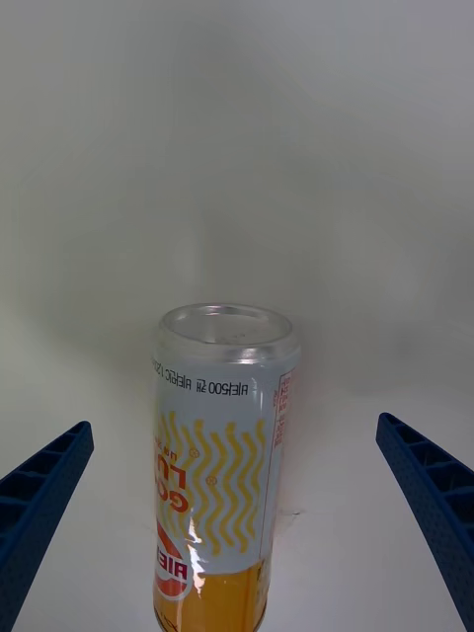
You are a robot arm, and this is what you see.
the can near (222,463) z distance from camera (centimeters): 12.7
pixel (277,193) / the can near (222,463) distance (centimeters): 9.9
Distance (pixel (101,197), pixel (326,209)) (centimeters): 9.4
